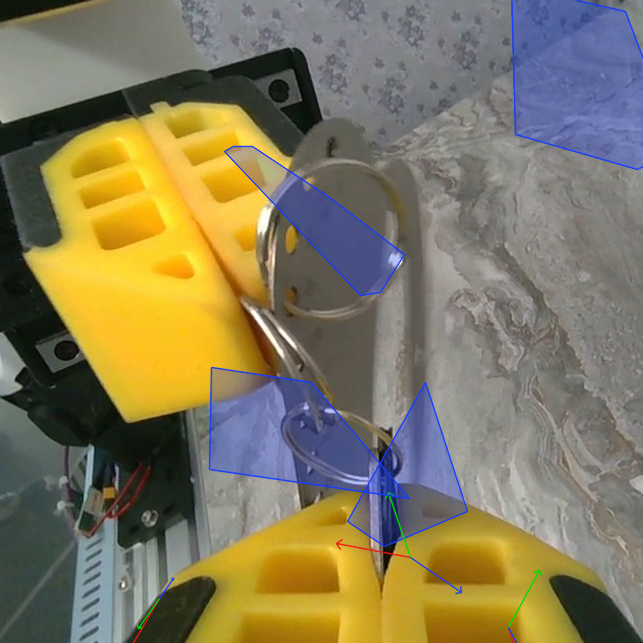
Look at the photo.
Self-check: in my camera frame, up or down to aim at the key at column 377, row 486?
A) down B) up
B
